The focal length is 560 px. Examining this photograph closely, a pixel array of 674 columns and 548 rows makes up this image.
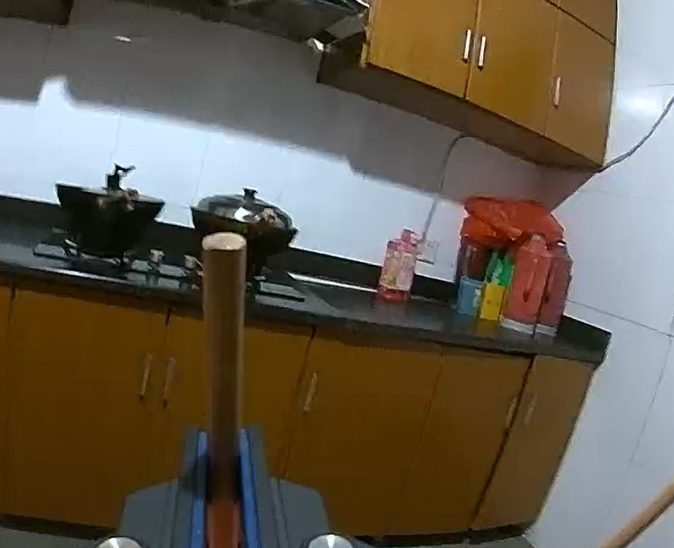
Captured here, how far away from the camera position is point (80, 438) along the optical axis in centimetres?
124.4

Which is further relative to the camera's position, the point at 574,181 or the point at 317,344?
the point at 574,181

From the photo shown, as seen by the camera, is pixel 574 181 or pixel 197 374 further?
pixel 574 181

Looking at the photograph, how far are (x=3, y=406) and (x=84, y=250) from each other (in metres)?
0.478

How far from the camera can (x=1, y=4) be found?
1347 millimetres

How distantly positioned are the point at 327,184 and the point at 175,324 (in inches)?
35.53

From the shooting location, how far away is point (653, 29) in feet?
6.011

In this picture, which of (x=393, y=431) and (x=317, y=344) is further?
(x=393, y=431)

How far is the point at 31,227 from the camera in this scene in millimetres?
1534

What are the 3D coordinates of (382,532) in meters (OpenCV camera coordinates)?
(0.176, 0.830, 1.676)

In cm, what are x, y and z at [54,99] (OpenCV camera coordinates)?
(-89.1, -58.8, 158.1)

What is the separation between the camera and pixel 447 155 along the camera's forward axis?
2.183 metres

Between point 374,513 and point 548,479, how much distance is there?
0.774 m

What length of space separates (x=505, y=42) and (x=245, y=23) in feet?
2.956

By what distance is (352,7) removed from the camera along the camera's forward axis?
4.865 feet

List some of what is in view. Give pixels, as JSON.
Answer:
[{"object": "chopstick", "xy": [223, 406]}]

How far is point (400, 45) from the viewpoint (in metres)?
1.630

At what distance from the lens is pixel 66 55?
157.4 cm
